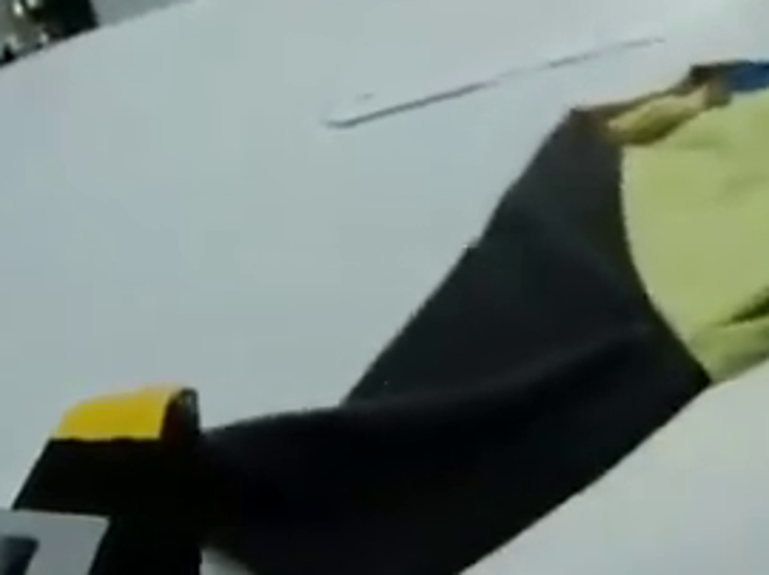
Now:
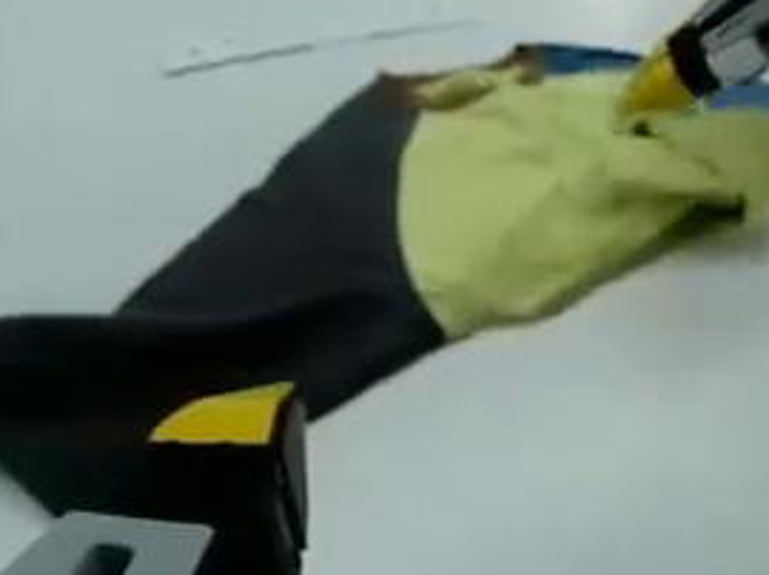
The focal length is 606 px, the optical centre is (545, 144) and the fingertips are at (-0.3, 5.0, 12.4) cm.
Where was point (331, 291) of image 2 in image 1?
[596, 345]
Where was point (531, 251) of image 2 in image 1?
out of view
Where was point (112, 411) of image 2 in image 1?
[383, 507]
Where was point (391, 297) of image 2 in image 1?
[652, 344]
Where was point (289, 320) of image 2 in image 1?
[561, 379]
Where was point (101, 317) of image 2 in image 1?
[344, 408]
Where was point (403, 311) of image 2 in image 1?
[666, 357]
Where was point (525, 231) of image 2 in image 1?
[768, 263]
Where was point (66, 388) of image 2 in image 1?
[326, 491]
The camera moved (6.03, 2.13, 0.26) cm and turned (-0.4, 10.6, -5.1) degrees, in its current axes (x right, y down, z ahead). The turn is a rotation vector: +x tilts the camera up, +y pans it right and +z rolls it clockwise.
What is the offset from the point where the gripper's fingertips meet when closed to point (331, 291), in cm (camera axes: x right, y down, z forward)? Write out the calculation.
Same point in image 1: (596, 345)
Lens distortion: too large to triangulate
Depth ≈ 24.3 cm
Right of the camera ≈ -9.2 cm
Down from the camera ≈ 6.3 cm
Offset = (right, down, depth) − fingertips = (-9.2, 6.3, 24.3) − (-0.3, 5.0, 12.4) = (-8.9, 1.3, 11.9) cm
Between the fingers? no
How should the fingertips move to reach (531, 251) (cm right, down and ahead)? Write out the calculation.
Same point in image 1: out of view, so can't triangulate
Depth ≈ 28.4 cm
Right of the camera = (x − centre x) × depth ÷ focal length = (531 − 545) × 28.4 ÷ 606 = -0.7 cm
Down from the camera = (y − centre y) × depth ÷ focal length = (251 − 144) × 28.4 ÷ 606 = 5.0 cm
Offset = (right, down, depth) − fingertips = (-0.7, 5.0, 28.4) − (-0.3, 5.0, 12.4) = (-0.4, 0.0, 16.0) cm
Between the fingers? no
